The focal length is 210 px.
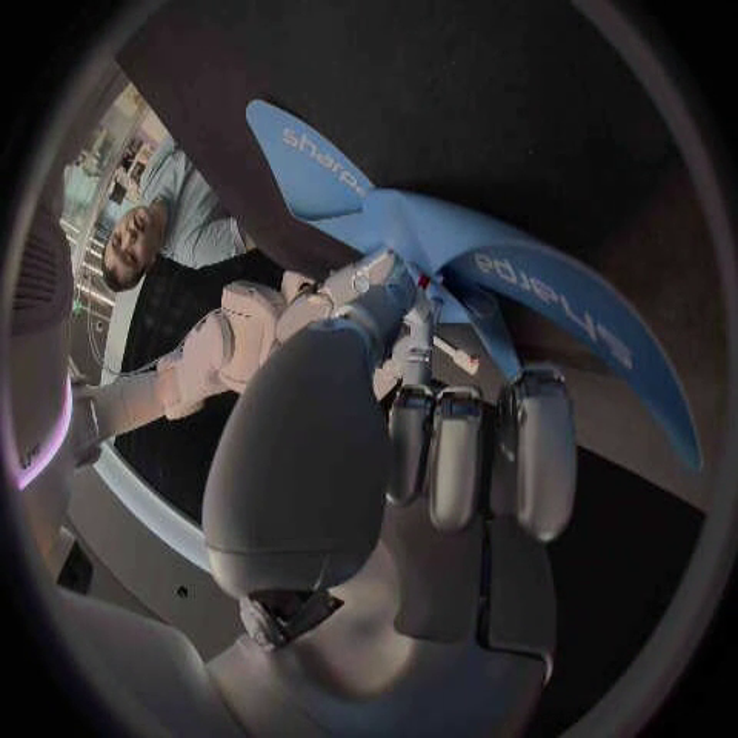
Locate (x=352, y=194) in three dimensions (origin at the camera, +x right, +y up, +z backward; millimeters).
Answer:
(-11, 89, -114)

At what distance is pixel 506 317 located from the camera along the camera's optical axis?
124 mm

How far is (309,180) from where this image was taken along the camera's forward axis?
113mm

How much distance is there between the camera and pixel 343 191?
11.4cm

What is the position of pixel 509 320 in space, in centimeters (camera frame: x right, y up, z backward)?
(9.6, 2.7, -12.4)

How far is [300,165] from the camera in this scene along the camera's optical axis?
10.3 cm

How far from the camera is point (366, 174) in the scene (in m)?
0.095

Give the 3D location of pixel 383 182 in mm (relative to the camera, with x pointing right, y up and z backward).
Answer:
(7, 80, -94)

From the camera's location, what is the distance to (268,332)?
0.660ft

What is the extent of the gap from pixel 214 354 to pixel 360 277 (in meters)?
0.187

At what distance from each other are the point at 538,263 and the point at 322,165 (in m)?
0.121

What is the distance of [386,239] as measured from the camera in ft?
0.423

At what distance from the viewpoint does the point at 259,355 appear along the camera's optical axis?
211mm

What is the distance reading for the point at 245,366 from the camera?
0.700 feet

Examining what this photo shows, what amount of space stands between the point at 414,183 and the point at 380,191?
0.020 metres

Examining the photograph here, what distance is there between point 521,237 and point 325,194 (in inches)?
4.82
